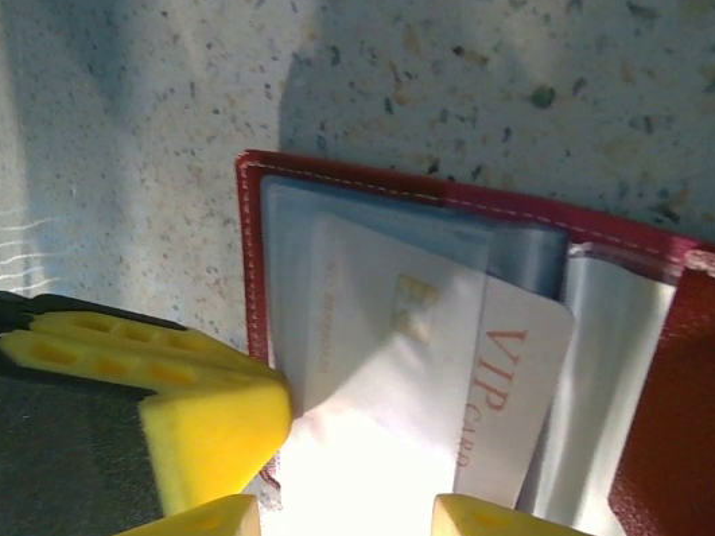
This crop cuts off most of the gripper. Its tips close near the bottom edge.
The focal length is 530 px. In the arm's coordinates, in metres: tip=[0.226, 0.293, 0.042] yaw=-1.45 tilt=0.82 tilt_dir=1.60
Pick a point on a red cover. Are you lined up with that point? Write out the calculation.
Red cover: pixel (660, 524)
Going straight down, the gripper lands at: (420, 468)
Error right in the image ≈ 0.042 m
Error up in the image ≈ 0.010 m (measured parallel to the ground, though from here the point appears below the landing spot)
Image right, in the arm's axes = (cos(yaw), sin(yaw)) = (cos(-1.45), sin(-1.45)) = (0.121, -0.993)
Image up, in the arm's axes = (-sin(yaw), cos(yaw)) = (0.993, 0.121)
Move = error right × image right + error up × image up = 0.042 × (0.121, -0.993) + 0.010 × (0.993, 0.121) = (0.015, -0.040) m
Goal = tip + move = (0.226, 0.293) + (0.015, -0.040) = (0.241, 0.253) m
Distance to move = √(0.015² + (-0.040)²) = 0.043 m
Lined up (within 0.02 m)? 0.043 ≥ 0.02, so no
